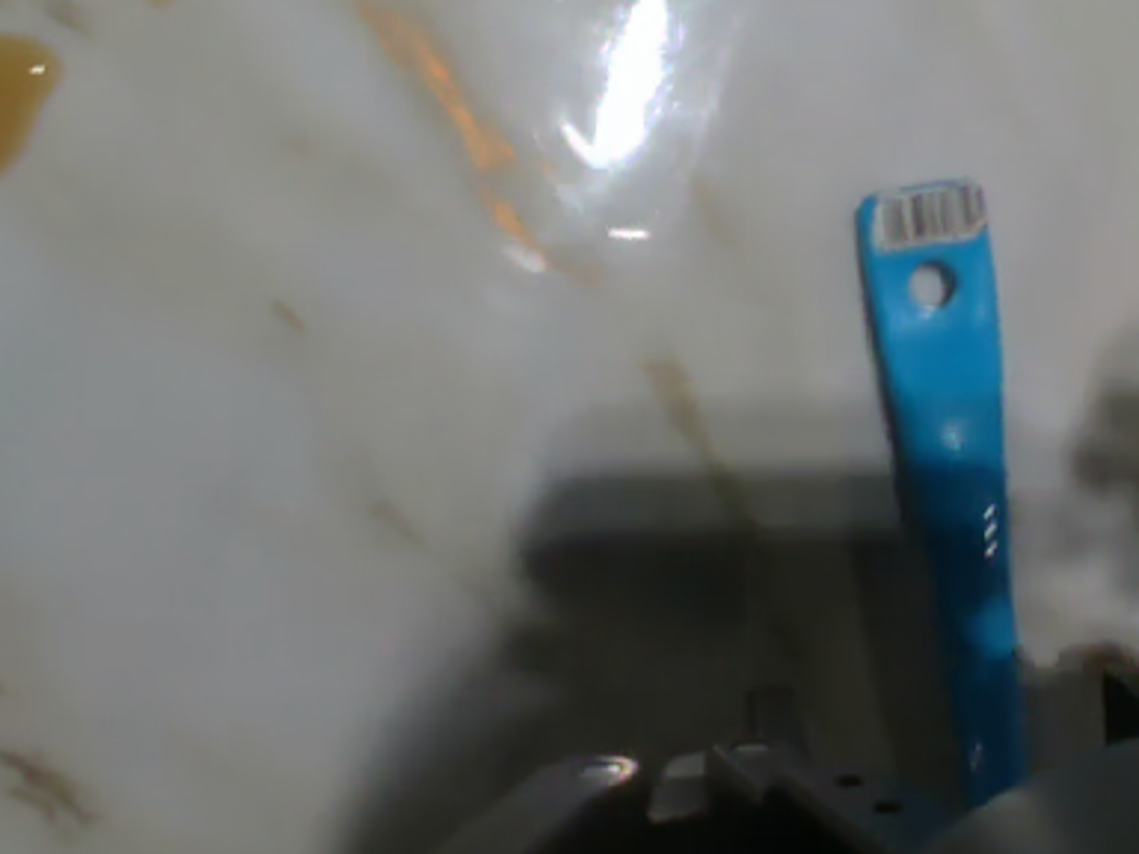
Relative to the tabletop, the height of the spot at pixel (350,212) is 0 cm.
